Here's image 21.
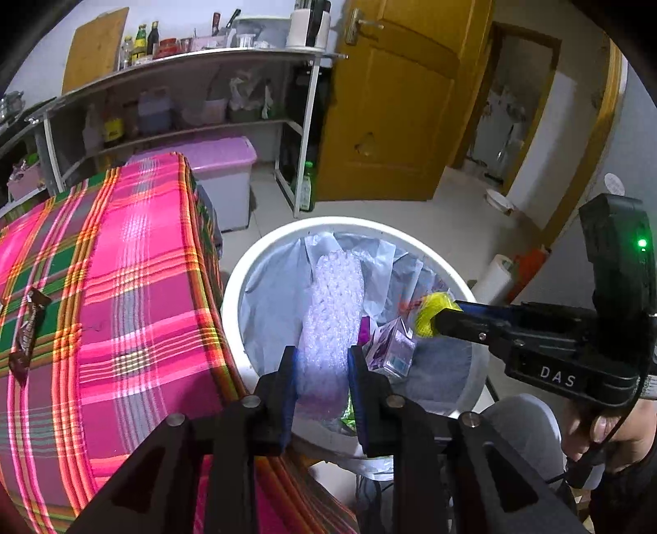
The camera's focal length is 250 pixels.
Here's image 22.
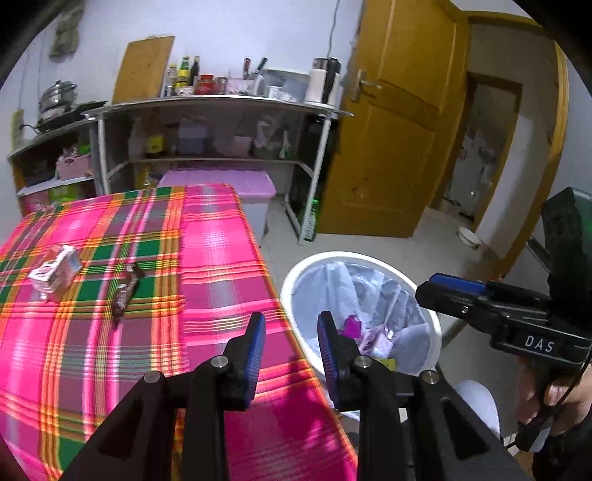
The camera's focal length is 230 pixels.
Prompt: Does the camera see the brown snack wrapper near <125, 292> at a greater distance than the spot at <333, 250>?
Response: Nope

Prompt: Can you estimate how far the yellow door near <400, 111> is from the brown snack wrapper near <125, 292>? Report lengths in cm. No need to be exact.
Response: I'd say 139 cm.

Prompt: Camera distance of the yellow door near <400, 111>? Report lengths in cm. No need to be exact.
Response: It's roughly 96 cm from the lens.

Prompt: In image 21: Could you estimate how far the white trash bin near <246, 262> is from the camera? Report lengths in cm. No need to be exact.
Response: Somewhere near 21 cm.

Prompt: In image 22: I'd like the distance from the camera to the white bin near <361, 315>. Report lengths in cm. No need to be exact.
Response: Roughly 42 cm from the viewpoint.

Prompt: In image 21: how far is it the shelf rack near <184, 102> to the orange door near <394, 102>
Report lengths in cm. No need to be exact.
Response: 97 cm

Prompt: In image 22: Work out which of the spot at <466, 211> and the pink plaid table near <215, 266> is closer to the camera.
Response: That would be the pink plaid table near <215, 266>.

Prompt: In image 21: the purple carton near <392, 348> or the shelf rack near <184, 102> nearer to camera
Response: The closer one is the purple carton.

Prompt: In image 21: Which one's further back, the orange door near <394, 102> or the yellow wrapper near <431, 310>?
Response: It's the orange door.

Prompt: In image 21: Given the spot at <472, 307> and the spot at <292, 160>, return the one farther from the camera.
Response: The farther one is the spot at <292, 160>.

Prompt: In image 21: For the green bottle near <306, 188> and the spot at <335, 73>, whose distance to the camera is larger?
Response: The green bottle near <306, 188> lies farther out.

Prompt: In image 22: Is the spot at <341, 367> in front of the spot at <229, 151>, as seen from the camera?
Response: Yep

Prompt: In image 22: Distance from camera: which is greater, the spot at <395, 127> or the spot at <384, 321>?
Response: I'd go with the spot at <395, 127>.

